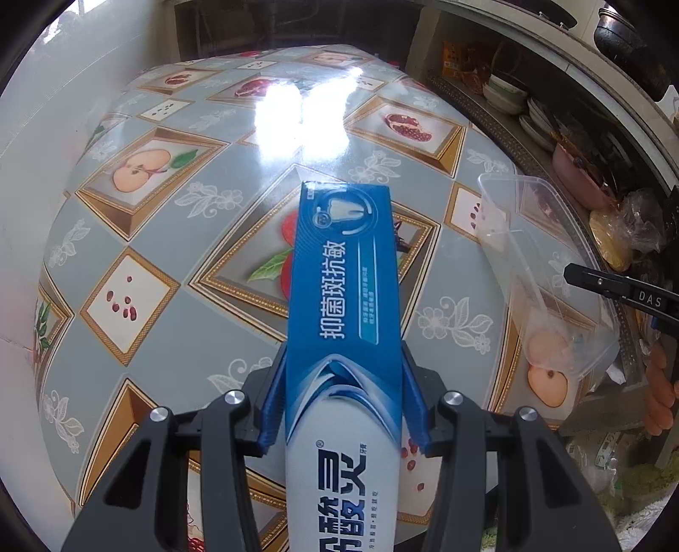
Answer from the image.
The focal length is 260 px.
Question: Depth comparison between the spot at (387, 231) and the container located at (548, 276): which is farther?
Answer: The container located at (548, 276)

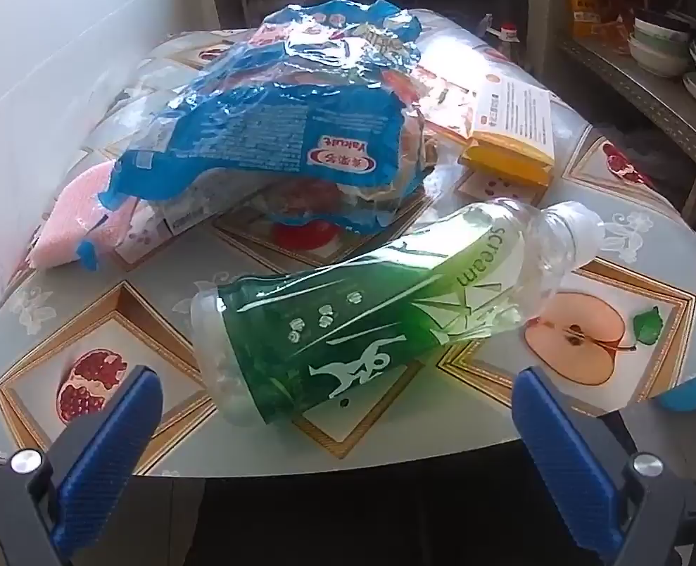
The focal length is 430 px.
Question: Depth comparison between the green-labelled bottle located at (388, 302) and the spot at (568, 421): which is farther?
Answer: The green-labelled bottle located at (388, 302)

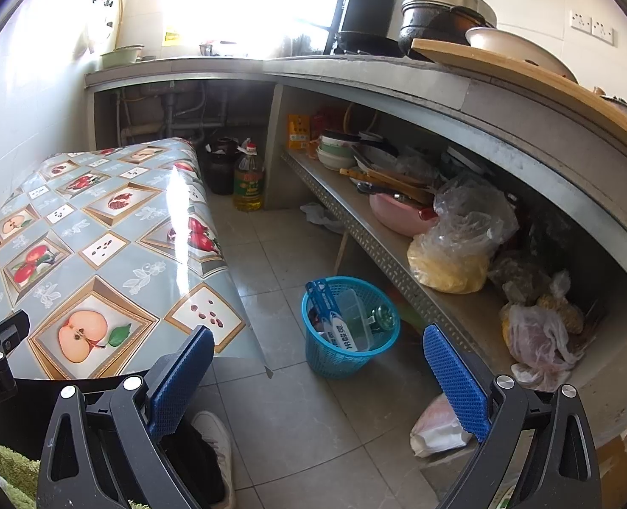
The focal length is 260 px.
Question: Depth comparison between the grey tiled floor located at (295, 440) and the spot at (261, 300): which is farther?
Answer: The spot at (261, 300)

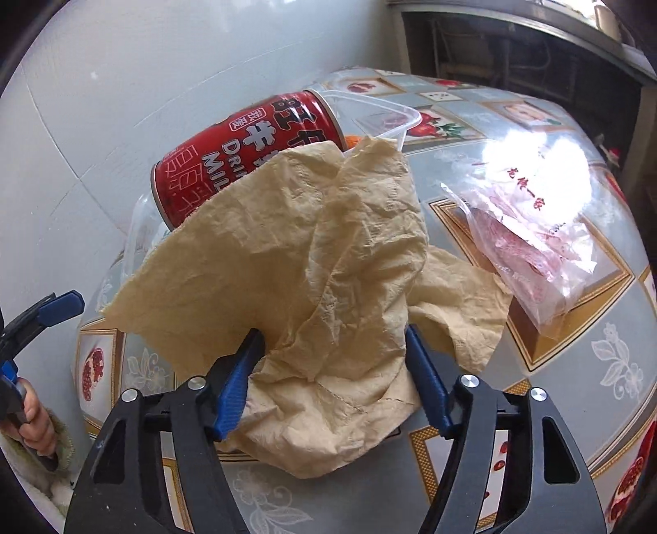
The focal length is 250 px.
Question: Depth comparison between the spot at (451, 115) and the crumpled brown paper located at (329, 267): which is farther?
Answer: The spot at (451, 115)

